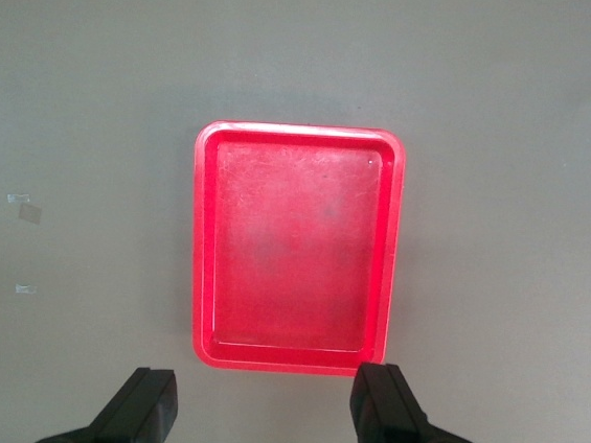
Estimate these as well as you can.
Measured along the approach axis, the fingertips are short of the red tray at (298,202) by 0.392 metres.
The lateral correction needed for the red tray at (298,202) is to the right.
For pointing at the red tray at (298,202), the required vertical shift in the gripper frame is up.
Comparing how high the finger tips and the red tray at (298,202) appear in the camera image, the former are lower.
